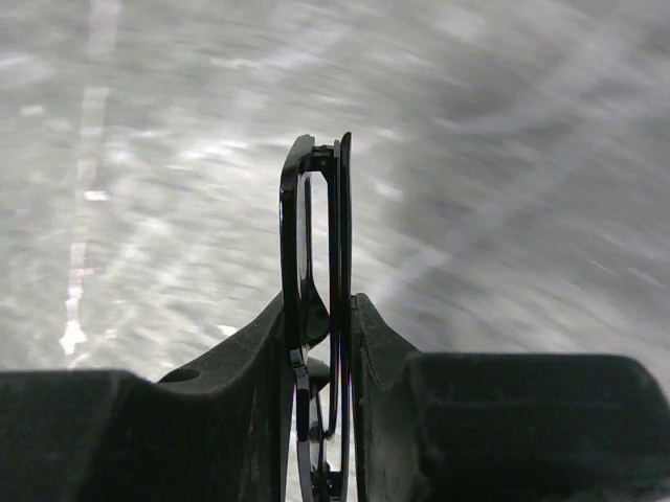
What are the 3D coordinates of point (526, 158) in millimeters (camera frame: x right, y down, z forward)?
(69, -34, 155)

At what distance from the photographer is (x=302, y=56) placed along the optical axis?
0.171m

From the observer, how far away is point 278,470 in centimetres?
10.5

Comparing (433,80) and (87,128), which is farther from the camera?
(87,128)

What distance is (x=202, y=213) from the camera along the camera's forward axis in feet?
0.721

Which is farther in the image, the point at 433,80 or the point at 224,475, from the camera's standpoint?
the point at 433,80

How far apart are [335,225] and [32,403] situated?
3.75 inches

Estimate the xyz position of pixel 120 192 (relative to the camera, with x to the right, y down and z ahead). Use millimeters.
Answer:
(-128, -32, 236)

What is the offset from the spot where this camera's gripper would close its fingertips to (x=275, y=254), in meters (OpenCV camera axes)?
(-0.031, -0.013, 0.063)

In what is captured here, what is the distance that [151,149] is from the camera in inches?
8.52

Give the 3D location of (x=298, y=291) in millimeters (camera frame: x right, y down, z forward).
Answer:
(-12, 12, 113)

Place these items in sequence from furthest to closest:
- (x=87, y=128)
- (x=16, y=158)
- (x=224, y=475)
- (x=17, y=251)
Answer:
(x=17, y=251) → (x=16, y=158) → (x=87, y=128) → (x=224, y=475)

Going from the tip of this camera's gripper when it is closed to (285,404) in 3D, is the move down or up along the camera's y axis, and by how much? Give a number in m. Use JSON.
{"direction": "down", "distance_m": 0.027}

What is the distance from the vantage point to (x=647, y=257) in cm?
15.2

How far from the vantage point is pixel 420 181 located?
172mm

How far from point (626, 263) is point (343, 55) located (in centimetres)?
13.6

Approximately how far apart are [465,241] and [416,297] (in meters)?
0.036

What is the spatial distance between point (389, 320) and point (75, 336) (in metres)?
0.249

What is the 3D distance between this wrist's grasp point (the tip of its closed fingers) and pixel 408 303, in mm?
58

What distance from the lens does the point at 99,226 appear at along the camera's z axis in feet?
0.828

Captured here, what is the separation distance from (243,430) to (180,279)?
0.193m

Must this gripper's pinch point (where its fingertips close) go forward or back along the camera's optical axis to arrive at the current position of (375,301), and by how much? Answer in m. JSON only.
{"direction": "forward", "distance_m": 0.052}

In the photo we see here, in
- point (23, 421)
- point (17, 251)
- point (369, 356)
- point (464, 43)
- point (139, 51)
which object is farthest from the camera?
point (17, 251)

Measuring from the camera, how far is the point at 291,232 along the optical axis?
11.0 centimetres

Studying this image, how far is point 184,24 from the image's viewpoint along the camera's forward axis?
0.604 feet

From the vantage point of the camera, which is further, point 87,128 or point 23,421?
point 87,128

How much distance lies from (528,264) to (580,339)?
40 mm
